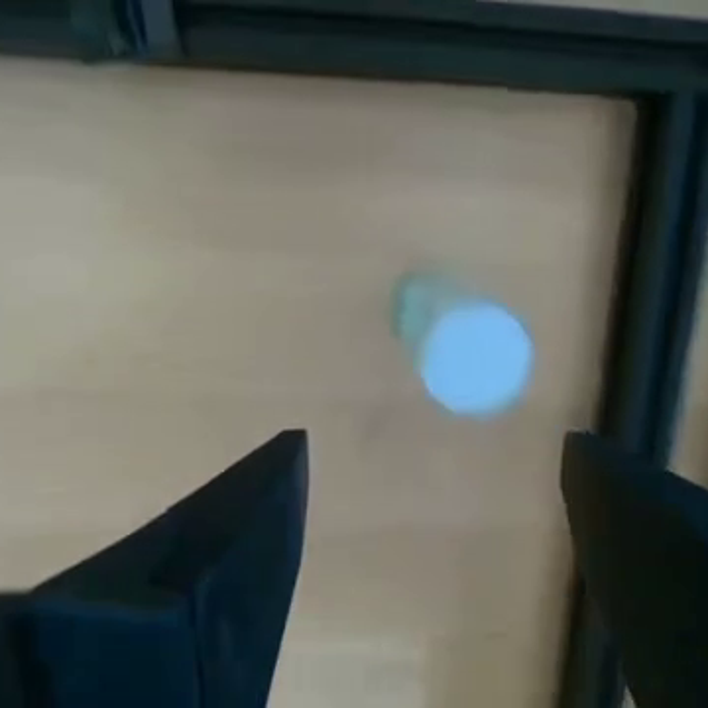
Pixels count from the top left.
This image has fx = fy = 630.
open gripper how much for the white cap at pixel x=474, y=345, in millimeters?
27 mm
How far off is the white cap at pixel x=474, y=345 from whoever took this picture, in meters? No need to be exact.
0.15 m
